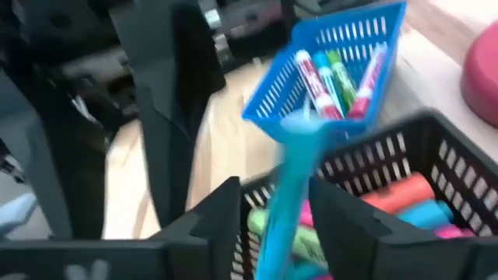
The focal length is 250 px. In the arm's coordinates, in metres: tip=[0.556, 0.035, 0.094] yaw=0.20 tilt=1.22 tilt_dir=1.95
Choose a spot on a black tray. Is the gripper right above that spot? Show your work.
Black tray: pixel (436, 129)
Spot straight below the gripper: (289, 207)
Error right in the picture ≈ 0.085 m
Error up in the picture ≈ 0.044 m
Picture right, in the arm's axes = (cos(yaw), sin(yaw)) = (cos(0.20), sin(0.20)) = (0.980, 0.199)
Picture up, in the arm's axes = (-sin(yaw), cos(yaw)) = (-0.199, 0.980)
Move = error right × picture right + error up × picture up = 0.085 × (0.980, 0.199) + 0.044 × (-0.199, 0.980) = (0.075, 0.060) m
Goal = tip + move = (0.556, 0.035) + (0.075, 0.060) = (0.631, 0.095) m
Length of the move = √(0.075² + 0.060²) = 0.096 m
Lined up (within 0.02 m)? 0.096 ≥ 0.02, so no
